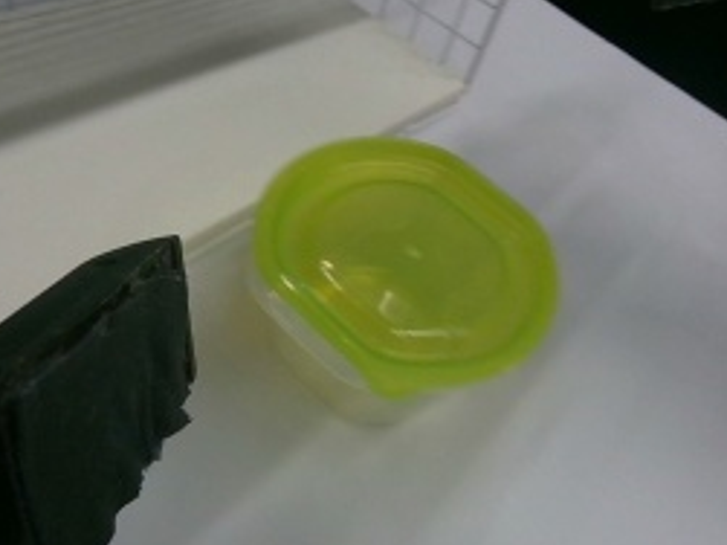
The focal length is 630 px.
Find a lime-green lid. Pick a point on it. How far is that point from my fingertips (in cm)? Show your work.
Where the fingertips would meet: pixel (482, 285), depth ~ 11.4 cm
Lime-green lid: pixel (404, 253), depth ~ 21.5 cm
Ahead = object depth - fingertip depth = 21.5 - 11.4 = 10.1 cm
Right of the fingertips ~ -1.8 cm
Down from the fingertips ~ -0.4 cm
Distance = sqrt(ahead**2 + right**2 + down**2) = sqrt(10.1**2 + (-1.8)**2 + (-0.4)**2) = 10.3 cm
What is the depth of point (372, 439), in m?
0.229
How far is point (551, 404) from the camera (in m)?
0.266
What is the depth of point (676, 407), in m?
0.287
